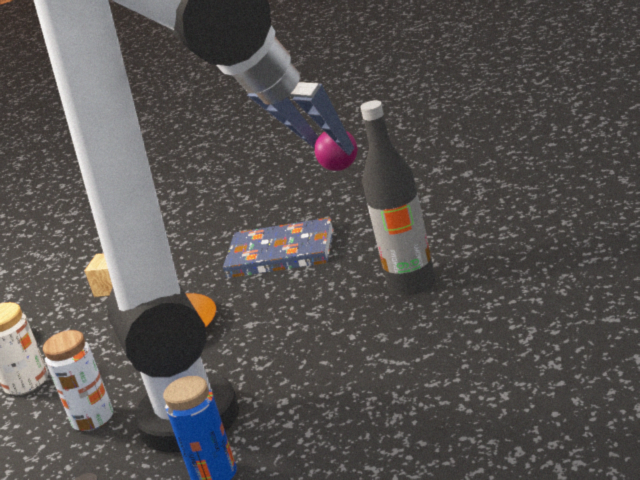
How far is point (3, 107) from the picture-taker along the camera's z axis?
10.314ft

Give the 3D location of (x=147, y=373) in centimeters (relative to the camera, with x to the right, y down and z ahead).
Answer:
(-22.3, 17.3, 160.8)

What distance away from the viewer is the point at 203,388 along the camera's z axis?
1.529 metres

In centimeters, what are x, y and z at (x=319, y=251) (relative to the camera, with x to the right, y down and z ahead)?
(-0.1, 1.9, 203.0)

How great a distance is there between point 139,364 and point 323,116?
39.6 cm

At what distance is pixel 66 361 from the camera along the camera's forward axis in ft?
5.598

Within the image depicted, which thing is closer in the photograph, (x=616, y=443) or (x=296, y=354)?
(x=616, y=443)

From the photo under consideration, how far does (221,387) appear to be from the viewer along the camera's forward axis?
67.66 inches

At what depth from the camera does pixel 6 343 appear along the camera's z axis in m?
1.845

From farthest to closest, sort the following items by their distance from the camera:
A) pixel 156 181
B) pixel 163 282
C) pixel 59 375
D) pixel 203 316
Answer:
pixel 156 181 > pixel 203 316 > pixel 59 375 > pixel 163 282

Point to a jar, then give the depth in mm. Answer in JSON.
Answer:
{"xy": [77, 380], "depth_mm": 1719}

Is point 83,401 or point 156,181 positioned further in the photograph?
point 156,181

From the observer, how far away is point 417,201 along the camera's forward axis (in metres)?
1.839

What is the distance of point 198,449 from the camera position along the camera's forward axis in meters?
1.545

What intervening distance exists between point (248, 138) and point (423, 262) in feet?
2.673

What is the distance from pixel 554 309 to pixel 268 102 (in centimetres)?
52.1

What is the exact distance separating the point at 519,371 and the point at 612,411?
0.156 metres

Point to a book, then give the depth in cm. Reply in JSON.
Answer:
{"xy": [279, 248], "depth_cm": 207.2}

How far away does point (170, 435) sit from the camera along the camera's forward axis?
1.652 metres
